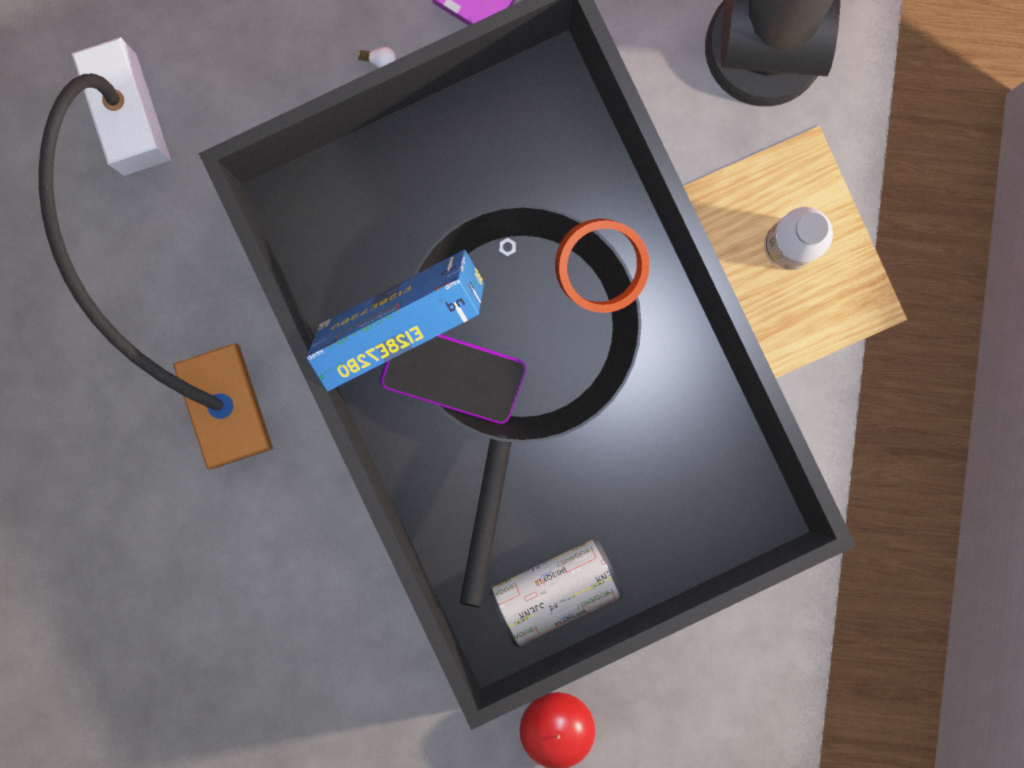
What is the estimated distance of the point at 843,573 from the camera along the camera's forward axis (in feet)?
9.107

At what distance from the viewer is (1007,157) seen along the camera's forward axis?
108.16 inches

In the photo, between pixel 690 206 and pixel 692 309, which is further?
pixel 692 309

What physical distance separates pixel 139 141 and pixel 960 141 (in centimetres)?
134.4

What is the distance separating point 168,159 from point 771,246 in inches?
24.47

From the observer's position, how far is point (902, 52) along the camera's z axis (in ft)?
9.190

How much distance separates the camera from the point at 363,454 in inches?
75.04

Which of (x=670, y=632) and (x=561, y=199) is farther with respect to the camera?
(x=561, y=199)

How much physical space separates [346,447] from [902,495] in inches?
47.07

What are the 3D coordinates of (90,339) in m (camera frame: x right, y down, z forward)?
(-0.434, -0.046, 1.999)

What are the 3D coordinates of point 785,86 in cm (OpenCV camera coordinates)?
(27.8, -30.2, 197.3)

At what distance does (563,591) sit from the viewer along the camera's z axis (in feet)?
6.305

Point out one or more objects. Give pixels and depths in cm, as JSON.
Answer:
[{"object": "bulb", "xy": [378, 56], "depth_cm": 198.6}]

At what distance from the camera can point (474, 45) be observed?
1.868 metres

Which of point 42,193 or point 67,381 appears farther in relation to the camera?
point 67,381

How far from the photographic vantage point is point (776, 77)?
1974 millimetres

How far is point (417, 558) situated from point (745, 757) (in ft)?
1.288

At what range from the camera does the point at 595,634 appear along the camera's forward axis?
1.981m
